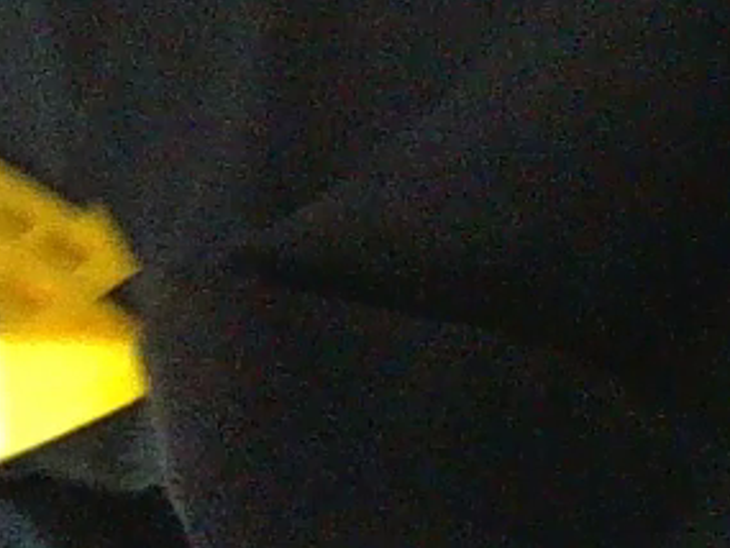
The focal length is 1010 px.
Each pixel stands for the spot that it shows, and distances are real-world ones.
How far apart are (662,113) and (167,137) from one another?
0.153m

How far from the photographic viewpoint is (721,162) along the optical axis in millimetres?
178

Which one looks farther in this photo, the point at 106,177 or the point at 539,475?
the point at 106,177

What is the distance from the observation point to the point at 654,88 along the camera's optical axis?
180 mm

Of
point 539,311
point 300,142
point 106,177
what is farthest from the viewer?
point 106,177

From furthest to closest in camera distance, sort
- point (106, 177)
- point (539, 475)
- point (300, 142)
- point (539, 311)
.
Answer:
1. point (106, 177)
2. point (300, 142)
3. point (539, 311)
4. point (539, 475)

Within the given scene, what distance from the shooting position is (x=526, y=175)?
0.191 metres

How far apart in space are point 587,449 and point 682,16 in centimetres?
7.4

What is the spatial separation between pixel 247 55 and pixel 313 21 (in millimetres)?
25

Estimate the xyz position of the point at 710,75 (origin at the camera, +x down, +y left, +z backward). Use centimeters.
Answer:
(-3.3, -5.7, -17.6)

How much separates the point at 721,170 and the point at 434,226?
0.169ft

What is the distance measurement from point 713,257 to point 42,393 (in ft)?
0.413

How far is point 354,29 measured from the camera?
0.777 feet

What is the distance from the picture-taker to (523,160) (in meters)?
0.192

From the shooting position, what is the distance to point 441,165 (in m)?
0.202

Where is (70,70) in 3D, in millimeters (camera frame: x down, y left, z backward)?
(-68, 98, -326)

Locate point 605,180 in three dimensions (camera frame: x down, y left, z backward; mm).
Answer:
(-17, -42, -185)

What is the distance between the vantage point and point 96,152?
0.316 m

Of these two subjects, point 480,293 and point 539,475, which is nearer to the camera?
point 539,475

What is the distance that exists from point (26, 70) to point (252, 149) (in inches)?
5.15

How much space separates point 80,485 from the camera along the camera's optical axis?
0.219m

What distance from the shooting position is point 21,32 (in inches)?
13.75

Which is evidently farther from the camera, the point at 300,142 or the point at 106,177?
the point at 106,177
